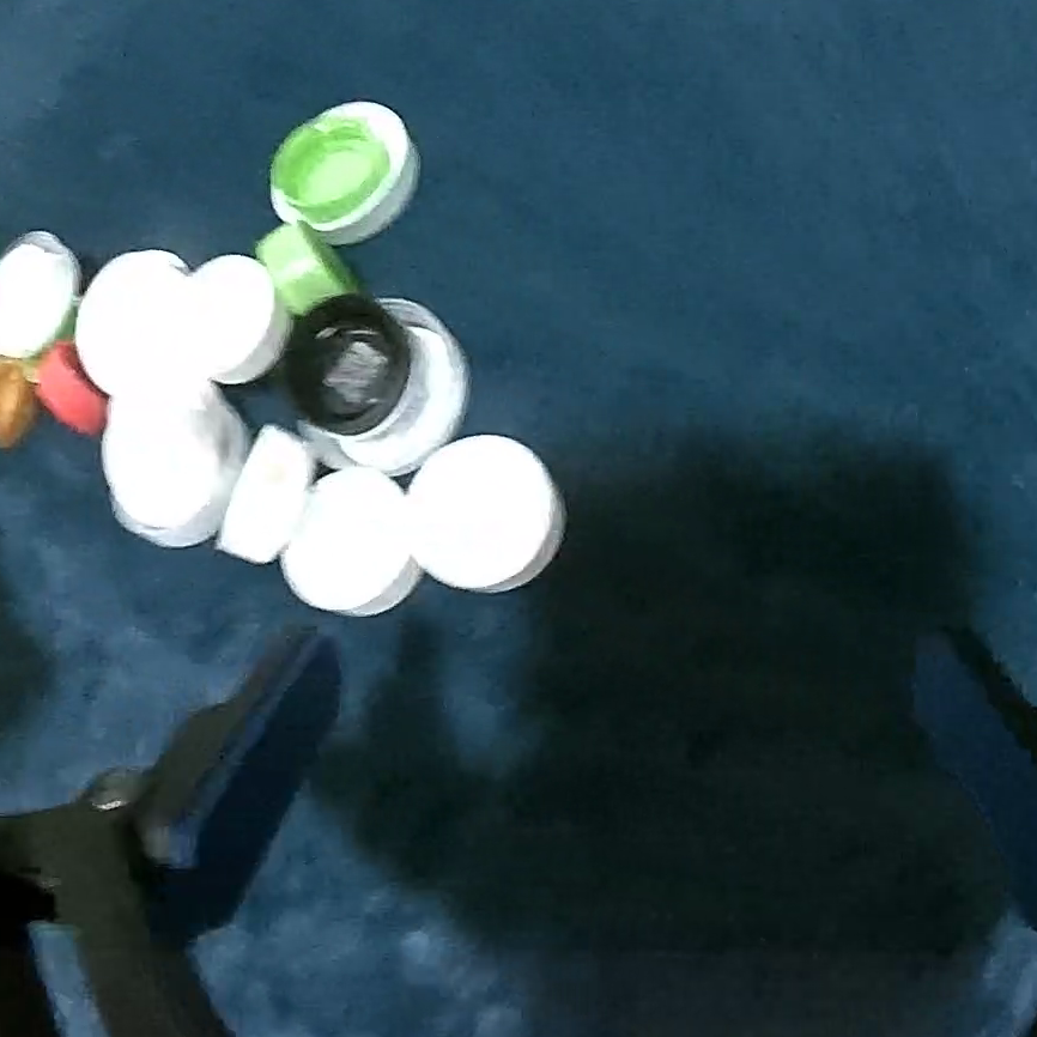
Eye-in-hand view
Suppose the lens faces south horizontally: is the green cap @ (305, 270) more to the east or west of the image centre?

East

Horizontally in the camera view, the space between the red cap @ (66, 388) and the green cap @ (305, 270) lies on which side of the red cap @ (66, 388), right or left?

Right

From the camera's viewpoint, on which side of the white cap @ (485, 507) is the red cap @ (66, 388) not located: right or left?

Right

